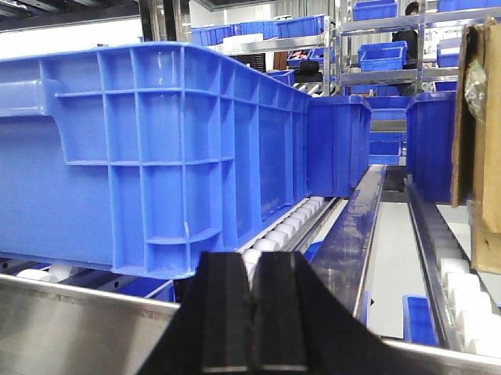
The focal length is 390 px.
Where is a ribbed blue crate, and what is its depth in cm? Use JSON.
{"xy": [156, 155], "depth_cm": 27.6}
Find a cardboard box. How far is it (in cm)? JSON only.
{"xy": [477, 125], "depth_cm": 31.7}
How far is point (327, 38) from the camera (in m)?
2.57
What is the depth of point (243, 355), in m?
0.07
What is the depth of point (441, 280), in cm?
32.9
